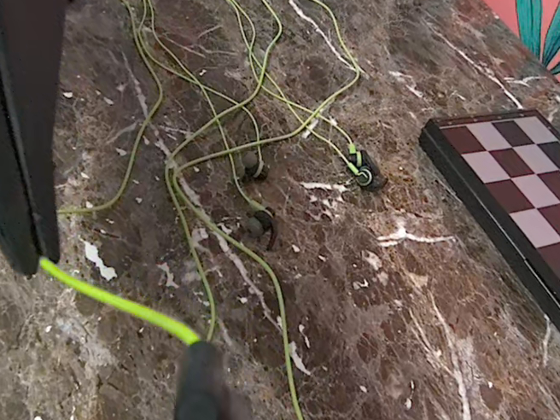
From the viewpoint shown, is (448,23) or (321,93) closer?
(321,93)

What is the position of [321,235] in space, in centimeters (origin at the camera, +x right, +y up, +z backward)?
(3.0, -1.5, -42.8)

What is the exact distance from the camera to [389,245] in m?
0.442

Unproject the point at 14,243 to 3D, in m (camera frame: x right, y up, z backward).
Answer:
(-0.072, -0.008, -0.156)

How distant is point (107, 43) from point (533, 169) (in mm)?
389

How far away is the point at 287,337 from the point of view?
1.123 feet

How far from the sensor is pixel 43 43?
0.143 m

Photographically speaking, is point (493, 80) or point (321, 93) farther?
point (493, 80)

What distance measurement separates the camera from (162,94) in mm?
471

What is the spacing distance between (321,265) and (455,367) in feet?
0.348

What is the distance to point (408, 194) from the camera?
1.592 ft

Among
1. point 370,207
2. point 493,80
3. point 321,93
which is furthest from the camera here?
point 493,80

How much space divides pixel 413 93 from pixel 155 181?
30.3 centimetres

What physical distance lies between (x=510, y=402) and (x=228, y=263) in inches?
7.90

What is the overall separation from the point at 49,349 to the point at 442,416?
0.234 meters

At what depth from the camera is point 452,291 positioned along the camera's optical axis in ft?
1.414

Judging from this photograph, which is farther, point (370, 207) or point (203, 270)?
point (370, 207)

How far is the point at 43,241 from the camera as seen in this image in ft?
0.525

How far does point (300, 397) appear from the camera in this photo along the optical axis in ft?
1.129

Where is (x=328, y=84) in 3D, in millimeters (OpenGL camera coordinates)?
(47, 115, -552)

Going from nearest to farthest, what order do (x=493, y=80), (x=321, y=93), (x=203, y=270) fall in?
(x=203, y=270) → (x=321, y=93) → (x=493, y=80)

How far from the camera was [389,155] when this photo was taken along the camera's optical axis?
0.511m

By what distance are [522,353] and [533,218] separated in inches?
4.18
